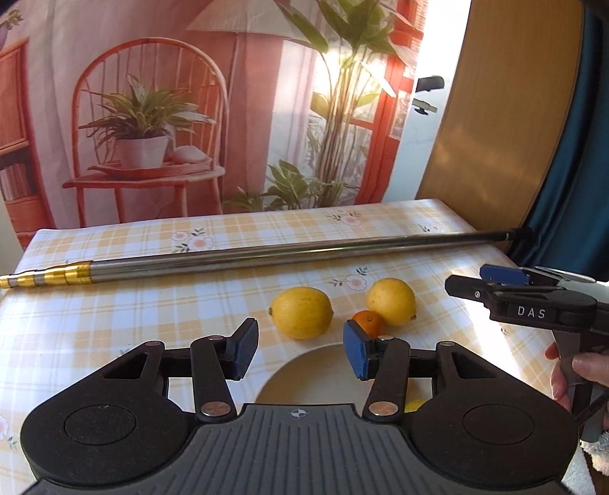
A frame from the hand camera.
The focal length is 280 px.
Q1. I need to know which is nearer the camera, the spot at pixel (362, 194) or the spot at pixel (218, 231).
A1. spot at pixel (218, 231)

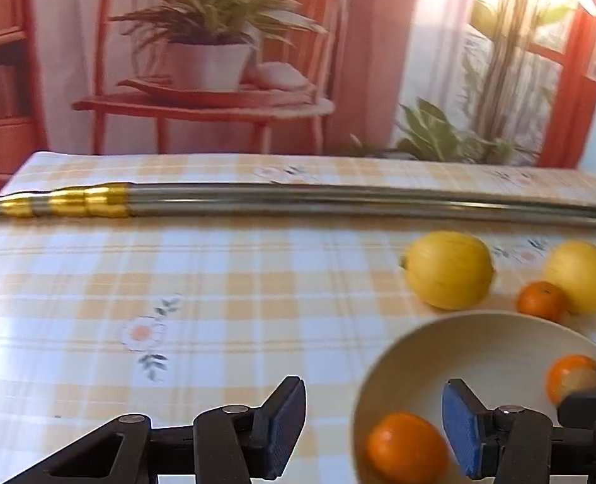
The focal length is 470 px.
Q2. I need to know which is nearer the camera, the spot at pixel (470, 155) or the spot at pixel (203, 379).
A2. spot at pixel (203, 379)

